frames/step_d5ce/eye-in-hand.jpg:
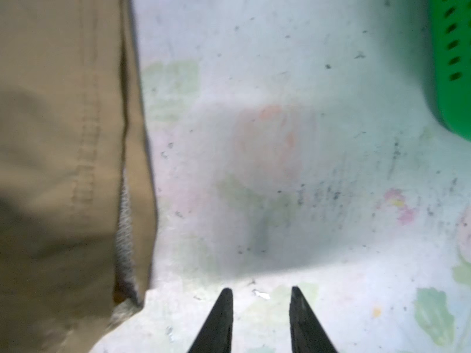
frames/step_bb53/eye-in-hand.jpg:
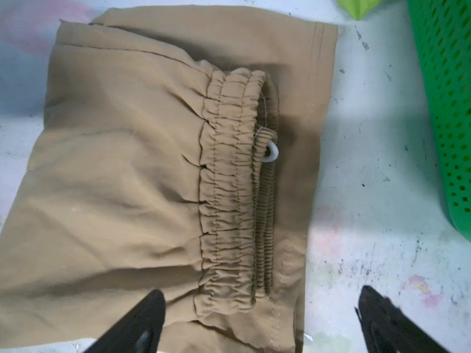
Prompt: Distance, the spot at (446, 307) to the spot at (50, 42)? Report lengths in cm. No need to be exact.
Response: 49

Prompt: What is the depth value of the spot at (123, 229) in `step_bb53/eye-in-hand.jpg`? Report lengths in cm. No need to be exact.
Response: 16

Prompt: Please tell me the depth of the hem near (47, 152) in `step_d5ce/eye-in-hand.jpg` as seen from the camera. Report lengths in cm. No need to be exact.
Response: 11

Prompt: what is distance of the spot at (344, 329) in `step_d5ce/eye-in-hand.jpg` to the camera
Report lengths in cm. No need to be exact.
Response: 12

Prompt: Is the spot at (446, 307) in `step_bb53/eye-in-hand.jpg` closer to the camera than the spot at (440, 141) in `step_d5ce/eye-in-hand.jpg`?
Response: no

